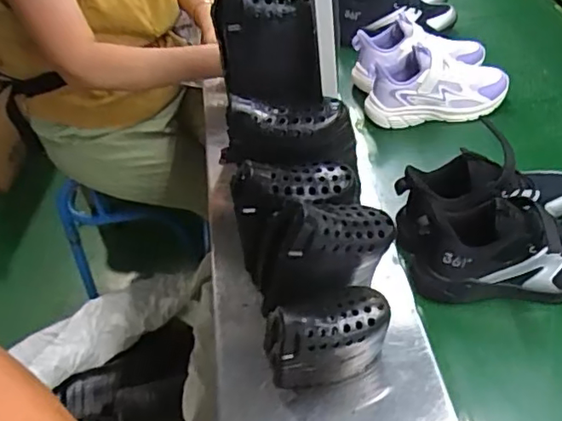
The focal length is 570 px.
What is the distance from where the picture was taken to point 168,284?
1365 millimetres

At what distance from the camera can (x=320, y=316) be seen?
0.561 metres

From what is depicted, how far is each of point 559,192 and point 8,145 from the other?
1676 mm

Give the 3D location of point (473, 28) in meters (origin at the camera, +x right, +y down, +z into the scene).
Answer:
(0.433, -0.411, 1.212)

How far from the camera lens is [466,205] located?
0.686 m

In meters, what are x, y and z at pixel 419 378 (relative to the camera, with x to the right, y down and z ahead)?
(0.150, 0.180, 0.613)

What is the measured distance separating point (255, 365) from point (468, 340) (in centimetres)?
24.6

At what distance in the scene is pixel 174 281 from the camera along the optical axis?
1375mm

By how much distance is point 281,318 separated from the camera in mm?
560

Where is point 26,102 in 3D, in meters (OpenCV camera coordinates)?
(-0.482, -0.214, 1.195)

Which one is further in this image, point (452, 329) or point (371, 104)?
point (371, 104)

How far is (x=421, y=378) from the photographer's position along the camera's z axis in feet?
2.010

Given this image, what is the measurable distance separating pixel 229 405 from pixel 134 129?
0.685 m

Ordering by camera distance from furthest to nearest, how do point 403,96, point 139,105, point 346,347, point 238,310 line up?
point 139,105
point 403,96
point 238,310
point 346,347

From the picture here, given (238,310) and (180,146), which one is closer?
(238,310)

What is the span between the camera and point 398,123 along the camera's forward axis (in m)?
0.944

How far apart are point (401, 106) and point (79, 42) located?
0.524 meters

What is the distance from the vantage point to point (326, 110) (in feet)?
2.266

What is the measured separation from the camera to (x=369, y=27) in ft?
3.543

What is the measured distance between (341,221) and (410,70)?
42.6cm

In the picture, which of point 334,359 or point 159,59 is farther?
point 159,59

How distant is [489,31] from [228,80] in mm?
697

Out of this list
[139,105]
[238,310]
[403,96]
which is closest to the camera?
[238,310]
